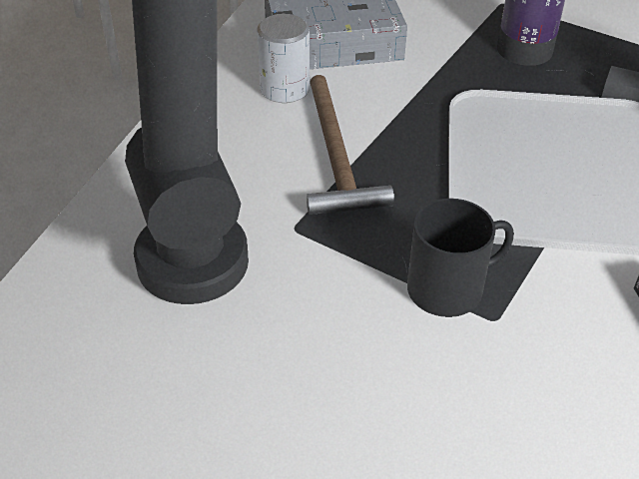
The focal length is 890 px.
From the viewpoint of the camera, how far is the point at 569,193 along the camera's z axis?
3.836 feet

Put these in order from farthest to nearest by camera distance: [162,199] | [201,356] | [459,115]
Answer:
[459,115]
[201,356]
[162,199]

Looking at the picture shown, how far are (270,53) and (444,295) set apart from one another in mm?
461

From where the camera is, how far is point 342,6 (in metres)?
1.380

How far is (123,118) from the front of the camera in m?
2.472

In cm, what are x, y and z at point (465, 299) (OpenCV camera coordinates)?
(16.6, 6.9, 100.7)

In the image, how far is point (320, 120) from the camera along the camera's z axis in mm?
1251

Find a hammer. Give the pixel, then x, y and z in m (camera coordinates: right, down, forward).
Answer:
(340, 165), at (0.028, -0.098, 1.171)

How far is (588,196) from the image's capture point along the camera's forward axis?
116.5 centimetres

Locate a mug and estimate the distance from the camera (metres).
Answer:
[452, 272], 0.969 metres

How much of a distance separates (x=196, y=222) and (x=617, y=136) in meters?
0.642

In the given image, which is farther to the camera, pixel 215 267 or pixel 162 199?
pixel 215 267

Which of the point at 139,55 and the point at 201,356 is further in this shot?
the point at 201,356

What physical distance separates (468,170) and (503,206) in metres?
0.080

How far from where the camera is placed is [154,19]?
0.802m

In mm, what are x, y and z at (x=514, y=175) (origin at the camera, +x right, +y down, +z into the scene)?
(263, -87, 1194)

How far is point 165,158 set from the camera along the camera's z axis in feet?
2.992

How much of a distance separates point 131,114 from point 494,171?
151.9cm

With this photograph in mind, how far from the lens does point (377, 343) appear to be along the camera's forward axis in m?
0.997
